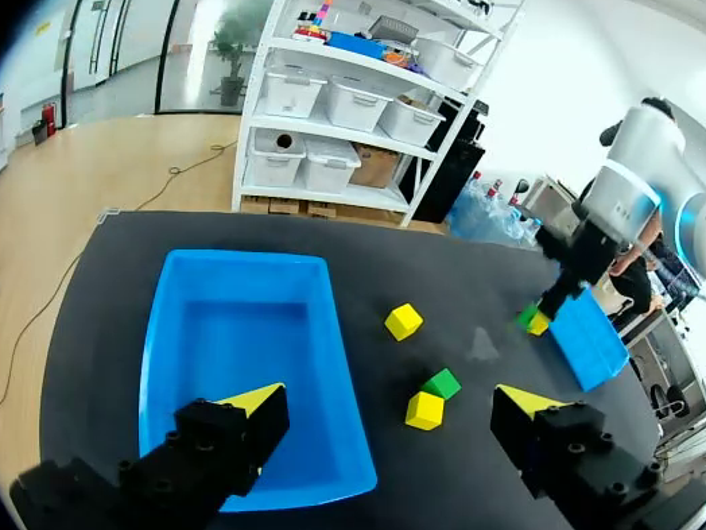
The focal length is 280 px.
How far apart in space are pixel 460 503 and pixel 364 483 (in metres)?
0.148

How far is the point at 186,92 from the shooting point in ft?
6.834

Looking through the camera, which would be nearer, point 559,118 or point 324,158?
point 324,158

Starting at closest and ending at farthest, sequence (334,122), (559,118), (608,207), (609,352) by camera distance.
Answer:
1. (608,207)
2. (609,352)
3. (334,122)
4. (559,118)

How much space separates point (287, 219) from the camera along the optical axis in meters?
0.445

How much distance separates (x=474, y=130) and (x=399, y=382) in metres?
1.869

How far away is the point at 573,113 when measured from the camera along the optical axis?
6.182 feet

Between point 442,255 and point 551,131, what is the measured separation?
2654 mm

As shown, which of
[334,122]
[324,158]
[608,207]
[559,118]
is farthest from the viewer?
[559,118]

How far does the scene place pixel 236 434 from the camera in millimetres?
68

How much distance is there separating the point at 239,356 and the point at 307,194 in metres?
1.394

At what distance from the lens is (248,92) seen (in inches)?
43.19

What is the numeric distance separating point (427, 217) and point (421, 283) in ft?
5.512

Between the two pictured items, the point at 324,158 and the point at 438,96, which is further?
the point at 438,96

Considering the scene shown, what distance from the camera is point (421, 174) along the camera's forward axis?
1.774m

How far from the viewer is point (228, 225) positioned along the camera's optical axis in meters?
0.395

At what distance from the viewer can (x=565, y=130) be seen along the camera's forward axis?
2.022m

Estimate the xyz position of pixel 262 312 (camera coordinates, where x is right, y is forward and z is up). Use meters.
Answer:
(-0.105, 0.311, -0.052)

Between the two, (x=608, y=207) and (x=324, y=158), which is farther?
(x=324, y=158)

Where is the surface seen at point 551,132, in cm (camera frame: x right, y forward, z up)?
(187.2, 204.9, 135.2)

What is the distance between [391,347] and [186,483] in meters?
0.305

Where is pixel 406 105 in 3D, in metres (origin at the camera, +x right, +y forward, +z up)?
(0.252, 1.305, 0.840)

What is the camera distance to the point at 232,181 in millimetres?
1683
